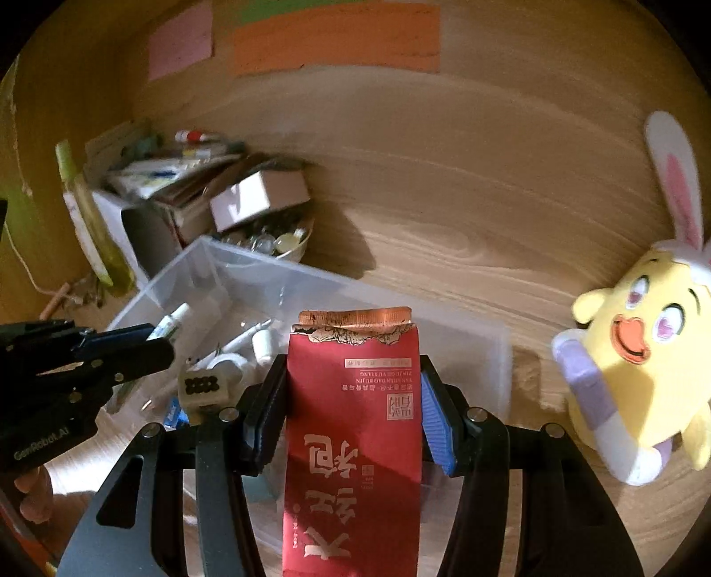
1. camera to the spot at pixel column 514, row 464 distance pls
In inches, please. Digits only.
2.5
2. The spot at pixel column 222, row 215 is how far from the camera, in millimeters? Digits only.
234
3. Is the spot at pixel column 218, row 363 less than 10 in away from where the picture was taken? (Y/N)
Y
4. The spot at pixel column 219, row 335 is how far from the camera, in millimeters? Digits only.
237
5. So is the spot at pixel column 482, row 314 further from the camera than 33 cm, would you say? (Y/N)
N
